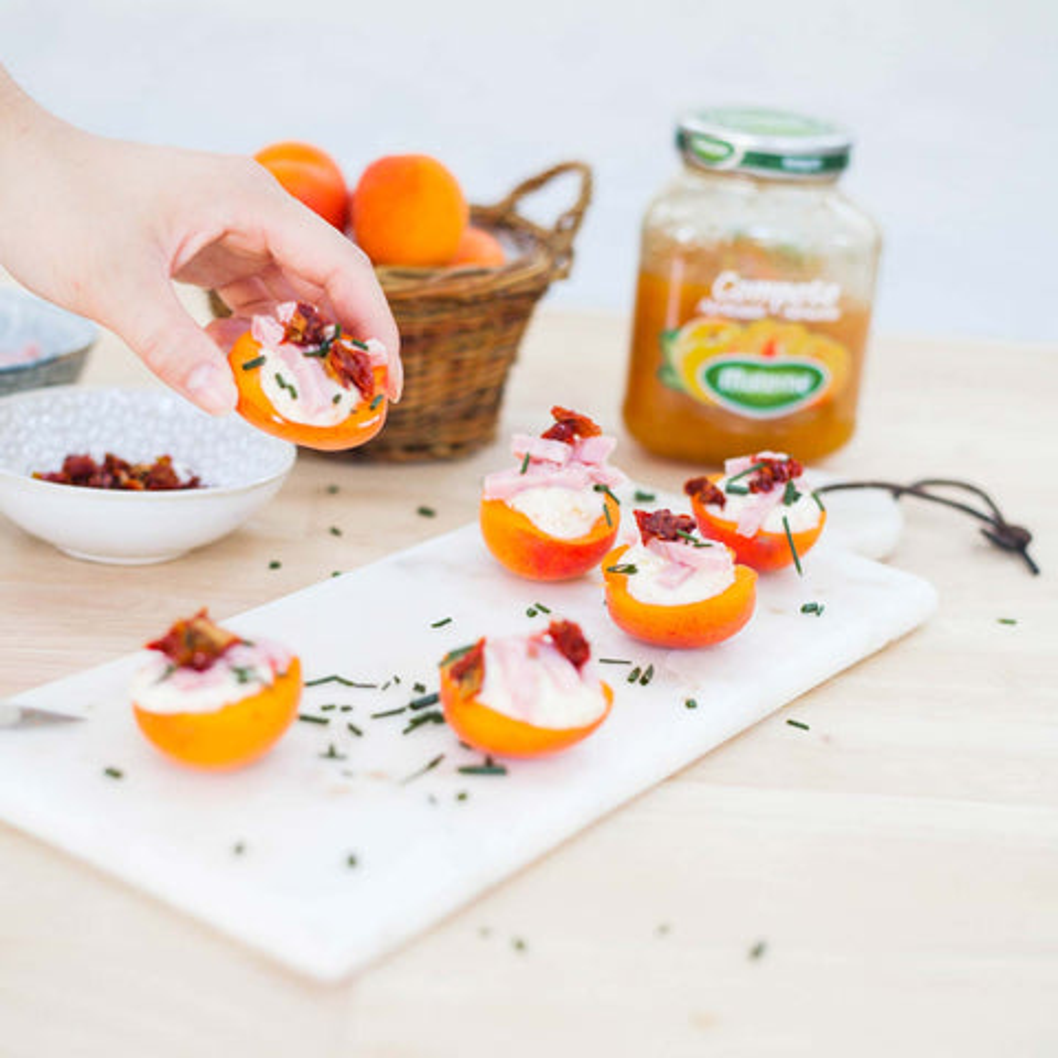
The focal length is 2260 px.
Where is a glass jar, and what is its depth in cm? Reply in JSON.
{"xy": [752, 294], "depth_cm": 85.7}
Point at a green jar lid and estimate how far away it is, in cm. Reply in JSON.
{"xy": [763, 142], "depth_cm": 83.7}
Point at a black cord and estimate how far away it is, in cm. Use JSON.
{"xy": [990, 516], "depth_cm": 88.1}
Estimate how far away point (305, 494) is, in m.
0.86
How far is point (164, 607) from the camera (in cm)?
75.7
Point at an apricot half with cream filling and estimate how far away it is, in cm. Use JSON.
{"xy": [525, 693], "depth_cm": 64.4}
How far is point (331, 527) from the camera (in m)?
0.83
